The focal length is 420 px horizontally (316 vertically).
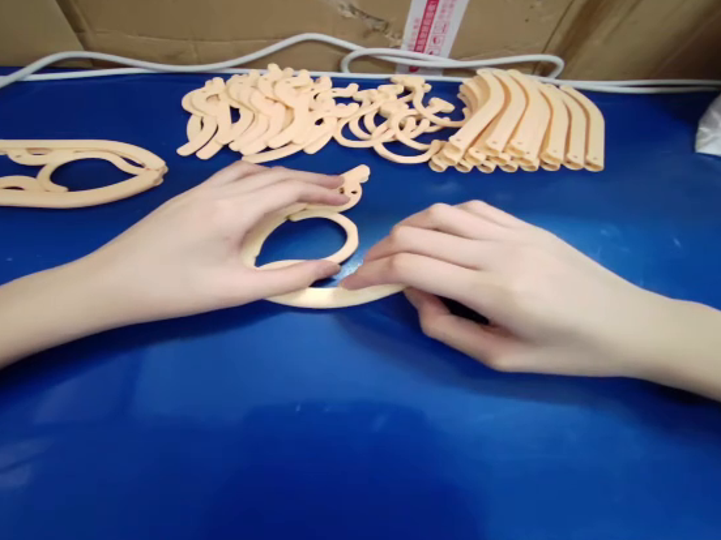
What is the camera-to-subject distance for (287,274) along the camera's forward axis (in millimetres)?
209

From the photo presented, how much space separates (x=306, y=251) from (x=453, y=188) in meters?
0.12

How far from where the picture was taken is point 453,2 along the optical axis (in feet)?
0.95

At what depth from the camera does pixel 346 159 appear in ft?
0.94

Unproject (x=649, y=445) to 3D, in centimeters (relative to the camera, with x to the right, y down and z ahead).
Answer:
(11.7, 9.1, 21.7)

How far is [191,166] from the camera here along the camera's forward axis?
264mm

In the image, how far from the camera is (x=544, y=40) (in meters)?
0.34

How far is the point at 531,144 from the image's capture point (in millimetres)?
280

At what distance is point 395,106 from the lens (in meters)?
0.30

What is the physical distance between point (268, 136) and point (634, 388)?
0.27 metres

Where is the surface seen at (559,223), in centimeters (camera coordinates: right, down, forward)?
(12.4, -4.1, 27.6)

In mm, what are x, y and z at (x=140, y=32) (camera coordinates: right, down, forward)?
(-188, -266, 295)

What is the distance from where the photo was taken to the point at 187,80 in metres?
0.31

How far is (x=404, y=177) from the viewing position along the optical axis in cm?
28.1

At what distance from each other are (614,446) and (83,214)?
1.004 feet
